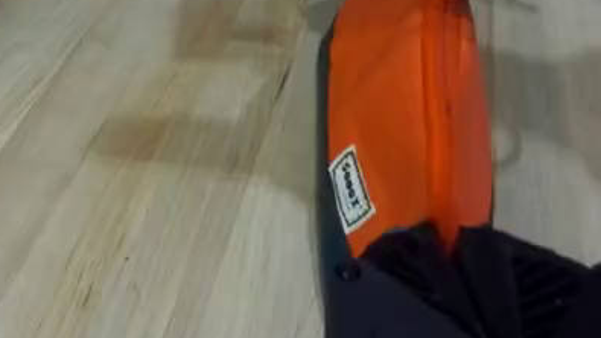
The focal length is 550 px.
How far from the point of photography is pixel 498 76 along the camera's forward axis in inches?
14.64

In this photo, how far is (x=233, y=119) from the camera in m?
0.333

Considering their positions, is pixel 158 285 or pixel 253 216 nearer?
pixel 158 285

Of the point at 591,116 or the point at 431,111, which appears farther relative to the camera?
the point at 591,116

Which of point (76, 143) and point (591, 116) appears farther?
point (591, 116)

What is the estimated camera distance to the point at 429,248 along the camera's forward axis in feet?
0.495

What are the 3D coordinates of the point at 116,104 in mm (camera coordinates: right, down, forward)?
(-110, -38, 337)

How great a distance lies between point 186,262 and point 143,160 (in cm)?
7.1

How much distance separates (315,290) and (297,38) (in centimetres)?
19.1

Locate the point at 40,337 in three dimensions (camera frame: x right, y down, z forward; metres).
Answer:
(-0.114, 0.074, 0.243)

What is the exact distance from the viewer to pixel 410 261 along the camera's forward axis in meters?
0.145

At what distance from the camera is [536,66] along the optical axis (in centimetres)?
38.1

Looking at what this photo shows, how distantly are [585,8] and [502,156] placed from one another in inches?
7.28

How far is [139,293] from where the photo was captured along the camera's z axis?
10.19 inches

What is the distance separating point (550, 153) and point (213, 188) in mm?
200

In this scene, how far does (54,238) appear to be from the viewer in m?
0.275

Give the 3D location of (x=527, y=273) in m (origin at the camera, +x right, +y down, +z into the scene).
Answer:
(0.057, 0.026, 0.137)

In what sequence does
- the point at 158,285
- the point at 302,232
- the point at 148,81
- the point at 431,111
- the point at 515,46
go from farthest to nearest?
the point at 515,46, the point at 148,81, the point at 302,232, the point at 158,285, the point at 431,111

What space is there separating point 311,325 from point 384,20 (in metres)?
0.139

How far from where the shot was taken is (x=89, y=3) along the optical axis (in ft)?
1.305

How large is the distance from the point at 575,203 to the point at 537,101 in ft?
0.269

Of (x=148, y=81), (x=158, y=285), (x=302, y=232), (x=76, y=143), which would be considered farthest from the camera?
(x=148, y=81)

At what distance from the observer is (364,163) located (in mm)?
212
